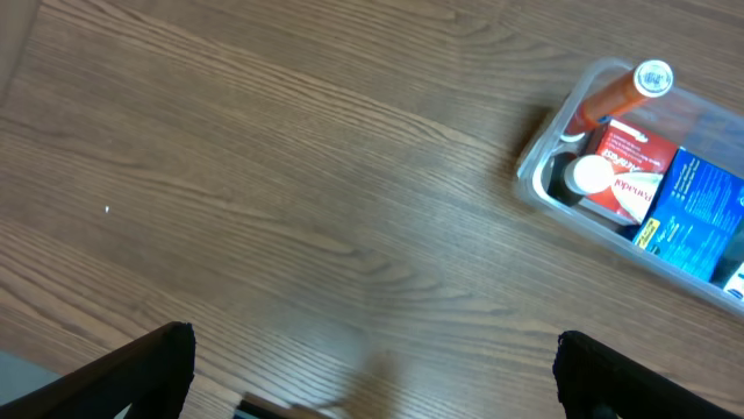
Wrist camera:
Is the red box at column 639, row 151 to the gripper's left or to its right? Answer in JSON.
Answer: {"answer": "right"}
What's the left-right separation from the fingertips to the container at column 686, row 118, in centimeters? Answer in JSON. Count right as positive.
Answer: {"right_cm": 27.9}
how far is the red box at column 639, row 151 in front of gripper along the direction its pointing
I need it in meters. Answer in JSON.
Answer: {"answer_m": 0.284}
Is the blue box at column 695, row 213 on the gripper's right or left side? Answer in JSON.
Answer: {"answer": "right"}
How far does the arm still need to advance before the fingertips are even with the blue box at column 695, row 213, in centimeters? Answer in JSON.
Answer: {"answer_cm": 25.1}
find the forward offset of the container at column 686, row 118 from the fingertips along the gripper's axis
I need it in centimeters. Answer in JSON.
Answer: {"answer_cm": 26.6}
